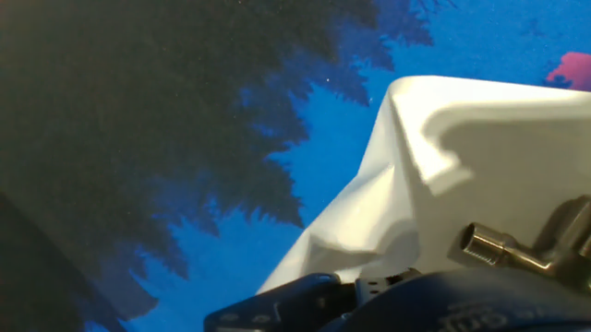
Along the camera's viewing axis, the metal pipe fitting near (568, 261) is 229 mm out.
